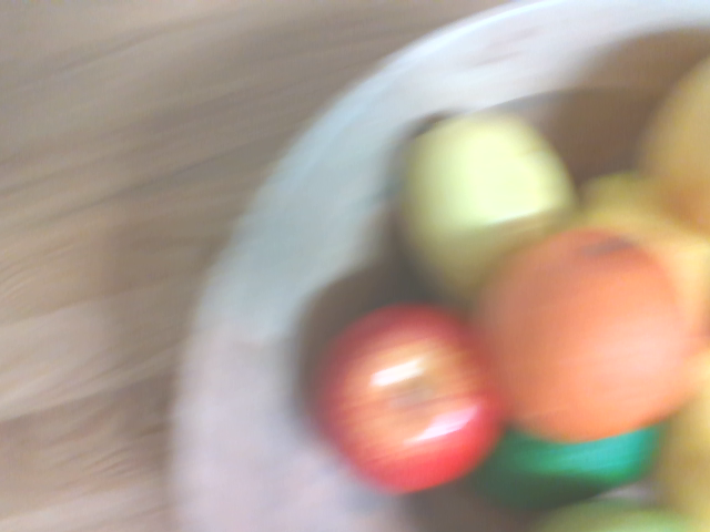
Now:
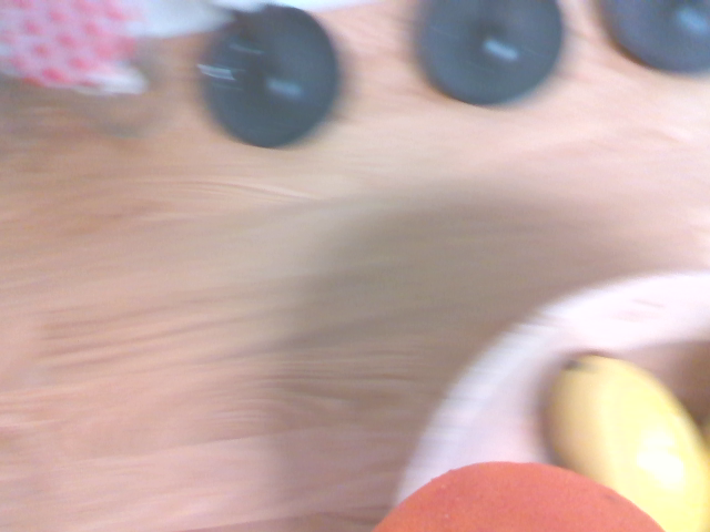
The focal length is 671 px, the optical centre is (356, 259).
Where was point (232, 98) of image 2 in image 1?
out of view
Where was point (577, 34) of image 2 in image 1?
out of view
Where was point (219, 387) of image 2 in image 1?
[47, 254]
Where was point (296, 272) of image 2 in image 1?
[122, 117]
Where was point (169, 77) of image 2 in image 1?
out of view
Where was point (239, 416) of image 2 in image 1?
[74, 282]
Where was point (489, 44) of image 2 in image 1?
out of view
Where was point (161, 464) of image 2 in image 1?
out of view
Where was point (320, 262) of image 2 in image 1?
[148, 102]
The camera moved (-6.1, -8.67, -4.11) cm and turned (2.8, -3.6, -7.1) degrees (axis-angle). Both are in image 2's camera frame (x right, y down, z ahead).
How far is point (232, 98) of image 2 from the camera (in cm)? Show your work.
Match in image 1: out of view, so can't triangulate
Estimated depth ≈ 46.8 cm
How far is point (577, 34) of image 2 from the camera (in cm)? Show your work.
Match in image 1: out of view, so can't triangulate
Estimated depth ≈ 46.5 cm
